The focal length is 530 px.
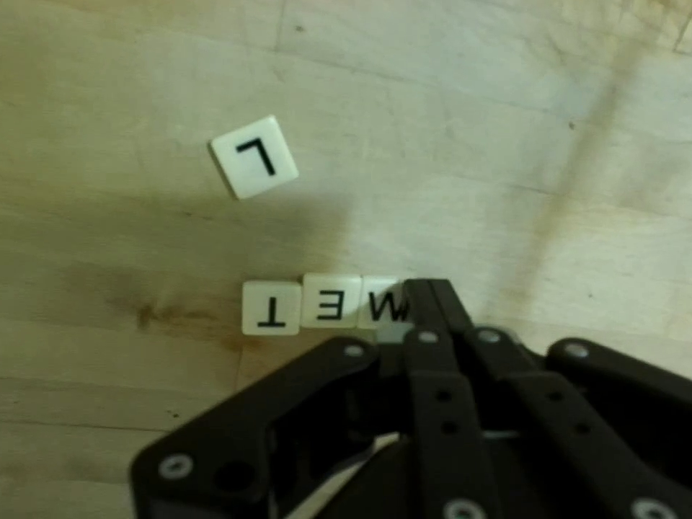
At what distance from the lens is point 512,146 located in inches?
6.27

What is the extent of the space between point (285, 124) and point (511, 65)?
0.211 feet

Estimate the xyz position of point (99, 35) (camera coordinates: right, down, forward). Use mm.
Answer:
(-61, -56, 129)

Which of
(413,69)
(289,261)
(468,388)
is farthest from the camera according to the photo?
(289,261)

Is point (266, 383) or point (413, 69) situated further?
point (413, 69)

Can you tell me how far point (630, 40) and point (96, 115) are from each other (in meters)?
0.15

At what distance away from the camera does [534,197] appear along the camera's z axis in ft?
0.55

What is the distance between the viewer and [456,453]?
0.08 m

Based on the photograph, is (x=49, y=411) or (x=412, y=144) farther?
(x=49, y=411)

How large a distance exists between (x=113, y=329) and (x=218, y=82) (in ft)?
0.28

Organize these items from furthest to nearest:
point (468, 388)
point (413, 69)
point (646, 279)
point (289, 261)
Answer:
point (646, 279), point (289, 261), point (413, 69), point (468, 388)

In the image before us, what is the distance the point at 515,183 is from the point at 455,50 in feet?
0.15

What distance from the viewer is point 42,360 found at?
6.68 inches

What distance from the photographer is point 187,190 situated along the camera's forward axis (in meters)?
0.15

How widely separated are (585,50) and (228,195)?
0.355 ft

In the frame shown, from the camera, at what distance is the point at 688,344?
207 millimetres

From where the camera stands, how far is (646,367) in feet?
0.38

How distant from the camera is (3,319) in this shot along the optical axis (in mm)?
161

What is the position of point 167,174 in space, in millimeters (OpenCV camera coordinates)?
(-50, -24, 148)

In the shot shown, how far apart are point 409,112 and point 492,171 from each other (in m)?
0.03

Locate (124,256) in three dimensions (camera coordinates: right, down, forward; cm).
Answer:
(-6.7, -0.1, 15.7)

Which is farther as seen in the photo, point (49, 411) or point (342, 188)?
point (49, 411)

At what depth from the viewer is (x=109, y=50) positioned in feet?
0.43
